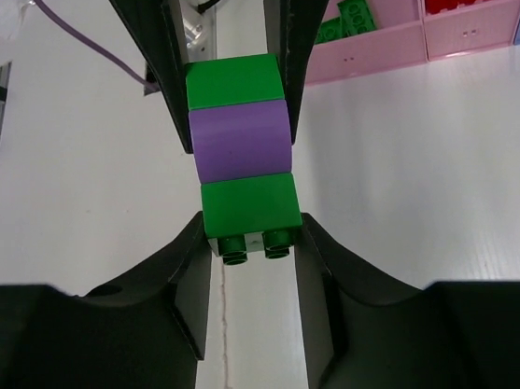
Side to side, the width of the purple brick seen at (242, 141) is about 31 mm.
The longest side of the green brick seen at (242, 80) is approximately 31 mm.
